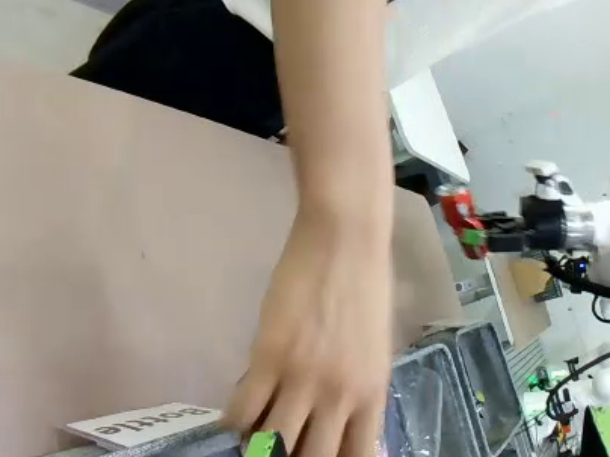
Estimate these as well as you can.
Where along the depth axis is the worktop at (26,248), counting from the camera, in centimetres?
36.9 centimetres.

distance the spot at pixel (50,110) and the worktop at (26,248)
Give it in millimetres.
129 millimetres.

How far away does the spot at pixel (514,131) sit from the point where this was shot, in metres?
3.890 metres.

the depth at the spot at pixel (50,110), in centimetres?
42.9 centimetres.

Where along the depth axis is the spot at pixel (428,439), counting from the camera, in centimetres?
71.8 centimetres.

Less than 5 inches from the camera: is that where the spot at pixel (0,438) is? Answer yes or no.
No.

